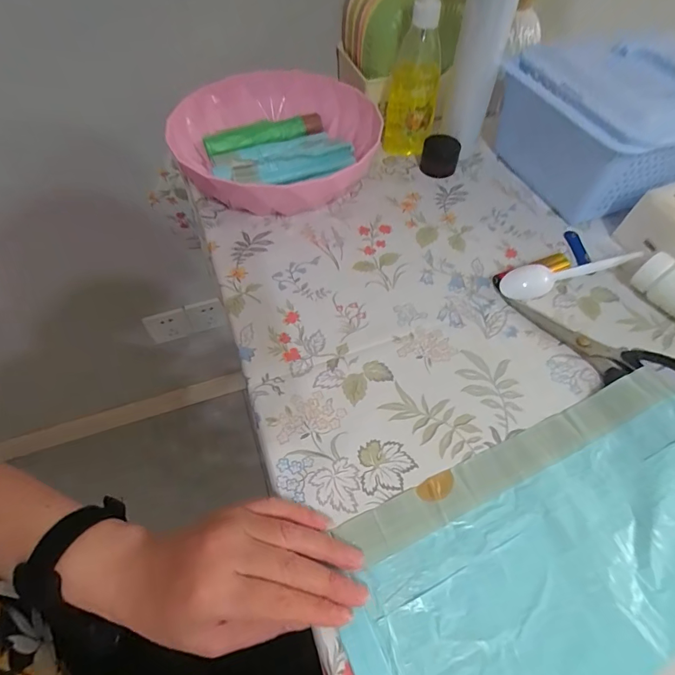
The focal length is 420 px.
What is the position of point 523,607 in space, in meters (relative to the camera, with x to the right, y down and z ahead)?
(0.115, 0.166, 0.258)

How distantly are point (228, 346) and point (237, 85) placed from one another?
0.608m

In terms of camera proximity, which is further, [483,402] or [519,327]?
[519,327]

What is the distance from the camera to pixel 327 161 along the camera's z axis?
0.484 meters

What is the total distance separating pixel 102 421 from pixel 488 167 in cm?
104.7

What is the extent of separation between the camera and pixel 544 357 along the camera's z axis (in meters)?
0.367

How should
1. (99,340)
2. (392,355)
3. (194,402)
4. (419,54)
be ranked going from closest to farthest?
1. (392,355)
2. (419,54)
3. (99,340)
4. (194,402)

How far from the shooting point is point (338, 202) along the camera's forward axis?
0.488m

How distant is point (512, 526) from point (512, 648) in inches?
2.67

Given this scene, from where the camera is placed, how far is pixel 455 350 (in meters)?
0.371

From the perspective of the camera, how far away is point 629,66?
438 mm

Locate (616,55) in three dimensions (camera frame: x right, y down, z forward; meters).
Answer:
(0.302, -0.305, 0.453)

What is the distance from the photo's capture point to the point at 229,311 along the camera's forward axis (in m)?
0.392

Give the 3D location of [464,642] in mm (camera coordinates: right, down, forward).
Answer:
(75, 180, 248)

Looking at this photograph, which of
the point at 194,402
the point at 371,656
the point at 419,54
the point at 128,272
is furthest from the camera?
the point at 194,402

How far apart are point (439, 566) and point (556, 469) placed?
0.368 feet

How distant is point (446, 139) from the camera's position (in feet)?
1.655

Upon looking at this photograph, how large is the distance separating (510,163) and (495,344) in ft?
0.906

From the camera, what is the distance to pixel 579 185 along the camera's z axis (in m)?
0.436

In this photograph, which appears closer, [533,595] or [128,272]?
[533,595]

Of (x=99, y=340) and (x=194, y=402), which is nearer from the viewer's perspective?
(x=99, y=340)

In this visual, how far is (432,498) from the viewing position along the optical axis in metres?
0.295

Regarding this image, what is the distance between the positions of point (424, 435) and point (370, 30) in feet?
1.595
